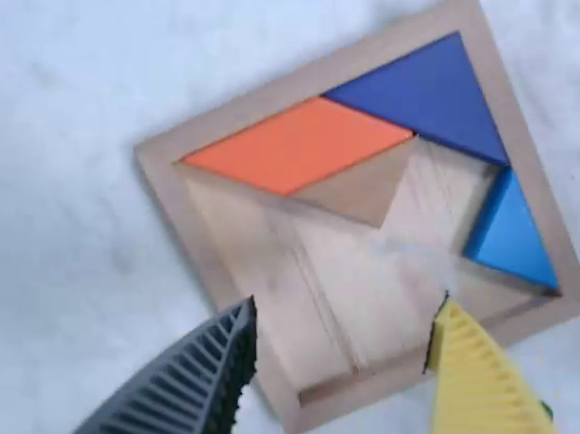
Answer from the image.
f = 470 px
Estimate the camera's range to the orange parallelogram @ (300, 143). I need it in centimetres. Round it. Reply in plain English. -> The orange parallelogram @ (300, 143) appears at a camera distance of 15 centimetres.
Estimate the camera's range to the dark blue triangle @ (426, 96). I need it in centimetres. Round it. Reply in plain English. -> The dark blue triangle @ (426, 96) appears at a camera distance of 15 centimetres.
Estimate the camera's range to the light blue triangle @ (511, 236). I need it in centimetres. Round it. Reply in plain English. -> The light blue triangle @ (511, 236) appears at a camera distance of 16 centimetres.
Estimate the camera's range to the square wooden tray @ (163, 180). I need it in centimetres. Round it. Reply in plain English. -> The square wooden tray @ (163, 180) appears at a camera distance of 16 centimetres.
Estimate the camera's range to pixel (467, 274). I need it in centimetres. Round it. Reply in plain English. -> Pixel (467, 274) appears at a camera distance of 17 centimetres.
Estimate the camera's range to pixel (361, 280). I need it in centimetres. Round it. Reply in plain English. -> Pixel (361, 280) appears at a camera distance of 17 centimetres.
